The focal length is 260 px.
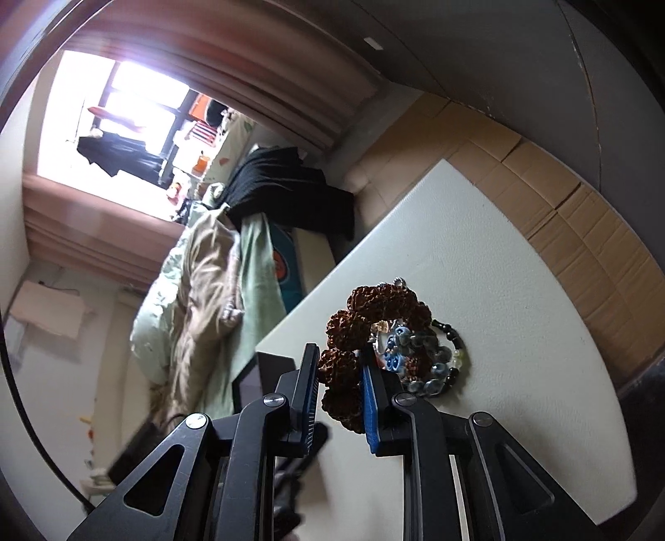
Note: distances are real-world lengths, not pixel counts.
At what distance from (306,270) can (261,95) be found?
110.8 centimetres

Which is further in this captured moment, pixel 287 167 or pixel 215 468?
pixel 287 167

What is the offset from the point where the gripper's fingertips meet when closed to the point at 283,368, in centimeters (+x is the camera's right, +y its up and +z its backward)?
(-7.4, -7.5, -20.5)

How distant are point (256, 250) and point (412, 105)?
1.056 metres

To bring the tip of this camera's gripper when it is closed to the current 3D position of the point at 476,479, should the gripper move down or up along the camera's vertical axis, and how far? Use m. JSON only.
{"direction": "down", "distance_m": 0.017}

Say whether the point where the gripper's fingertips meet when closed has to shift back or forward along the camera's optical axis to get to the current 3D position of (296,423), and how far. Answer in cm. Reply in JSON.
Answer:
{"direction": "back", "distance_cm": 5.7}

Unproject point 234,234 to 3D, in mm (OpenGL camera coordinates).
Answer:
(-336, 173, -787)

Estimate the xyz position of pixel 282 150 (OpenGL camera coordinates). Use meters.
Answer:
(-0.266, 0.660, -1.105)

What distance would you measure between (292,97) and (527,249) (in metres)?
1.513

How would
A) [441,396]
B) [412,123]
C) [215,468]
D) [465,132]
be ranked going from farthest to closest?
[412,123] > [465,132] > [441,396] > [215,468]

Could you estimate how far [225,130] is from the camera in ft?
4.478

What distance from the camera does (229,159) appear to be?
1465 millimetres

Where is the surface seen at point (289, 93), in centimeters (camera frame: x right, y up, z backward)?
(-27.2, 110.1, -114.1)

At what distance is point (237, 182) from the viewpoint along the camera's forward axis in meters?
1.038

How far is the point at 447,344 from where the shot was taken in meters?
0.191

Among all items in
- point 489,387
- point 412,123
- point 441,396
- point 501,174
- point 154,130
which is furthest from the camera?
point 154,130

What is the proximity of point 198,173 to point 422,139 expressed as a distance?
1.622 meters

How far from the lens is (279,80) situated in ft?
3.507

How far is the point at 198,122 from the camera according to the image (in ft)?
5.704

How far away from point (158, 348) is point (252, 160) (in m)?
1.123

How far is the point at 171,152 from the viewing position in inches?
54.59

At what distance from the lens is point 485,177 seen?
643 mm

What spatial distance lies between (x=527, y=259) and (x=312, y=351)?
0.540 feet

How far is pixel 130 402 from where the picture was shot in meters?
1.428

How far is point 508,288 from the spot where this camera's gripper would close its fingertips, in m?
0.135

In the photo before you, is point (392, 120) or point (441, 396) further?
point (392, 120)

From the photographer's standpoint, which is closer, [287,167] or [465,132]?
[465,132]
